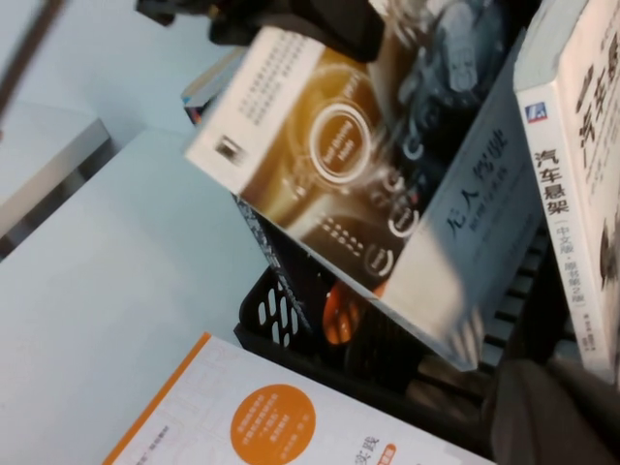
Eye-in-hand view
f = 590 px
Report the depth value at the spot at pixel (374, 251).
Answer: Approximately 11.7 inches.
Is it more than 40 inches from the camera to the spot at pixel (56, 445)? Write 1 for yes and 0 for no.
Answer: 0
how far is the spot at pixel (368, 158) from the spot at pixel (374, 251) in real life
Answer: Approximately 1.9 inches.
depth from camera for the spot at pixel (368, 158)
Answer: Approximately 11.3 inches.
